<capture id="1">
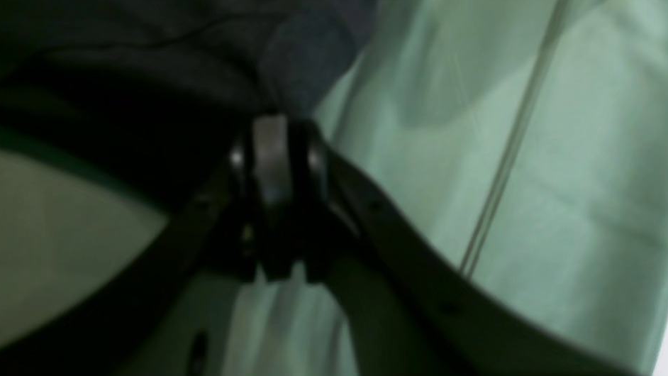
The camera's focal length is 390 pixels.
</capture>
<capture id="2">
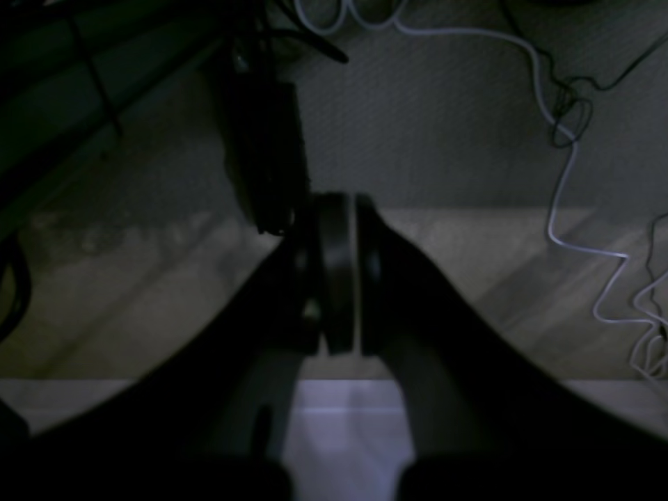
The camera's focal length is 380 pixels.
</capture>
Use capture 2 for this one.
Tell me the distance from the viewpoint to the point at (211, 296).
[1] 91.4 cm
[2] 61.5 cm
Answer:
1
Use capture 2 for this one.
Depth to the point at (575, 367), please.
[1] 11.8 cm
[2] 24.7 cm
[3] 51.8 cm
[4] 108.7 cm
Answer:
4
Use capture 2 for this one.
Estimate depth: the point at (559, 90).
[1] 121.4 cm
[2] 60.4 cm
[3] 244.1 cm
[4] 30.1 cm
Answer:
2
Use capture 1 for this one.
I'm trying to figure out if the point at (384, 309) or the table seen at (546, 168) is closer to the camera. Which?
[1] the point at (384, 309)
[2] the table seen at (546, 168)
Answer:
1
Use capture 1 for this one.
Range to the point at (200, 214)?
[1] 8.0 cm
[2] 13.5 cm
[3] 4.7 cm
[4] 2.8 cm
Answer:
1
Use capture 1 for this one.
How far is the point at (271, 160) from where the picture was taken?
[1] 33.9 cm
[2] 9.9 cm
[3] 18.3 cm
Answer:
2
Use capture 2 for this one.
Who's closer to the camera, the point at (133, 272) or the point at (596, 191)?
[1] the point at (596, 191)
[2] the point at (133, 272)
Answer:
1
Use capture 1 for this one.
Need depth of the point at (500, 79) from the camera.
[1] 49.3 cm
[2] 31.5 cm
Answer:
2
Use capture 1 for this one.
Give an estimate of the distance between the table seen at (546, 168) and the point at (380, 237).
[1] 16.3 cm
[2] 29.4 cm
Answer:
2
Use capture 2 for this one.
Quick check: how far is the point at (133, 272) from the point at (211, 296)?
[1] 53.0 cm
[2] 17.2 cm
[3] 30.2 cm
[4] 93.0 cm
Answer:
2
